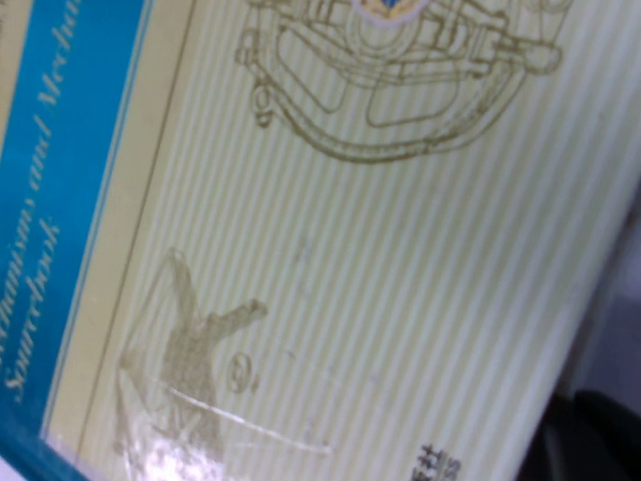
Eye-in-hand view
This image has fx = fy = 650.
Distance from the spot at x=153, y=387 to the cover at x=376, y=258? Roughly is fine. Write numbers in words.
=> sixty millimetres
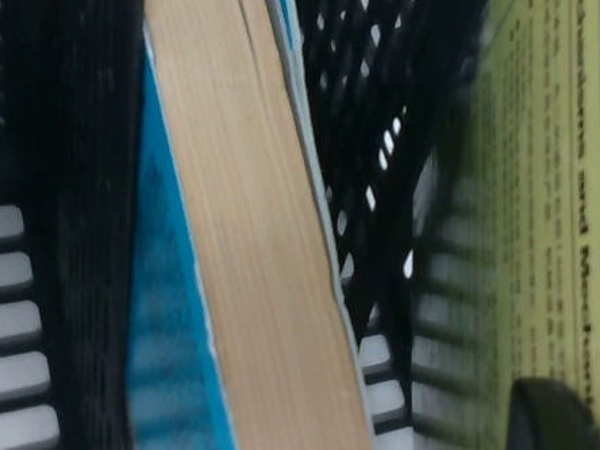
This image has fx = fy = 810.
Distance from the spot at x=526, y=399 to the spot at x=570, y=429? Roughly is fine. Write numbers in words.
=> eleven millimetres
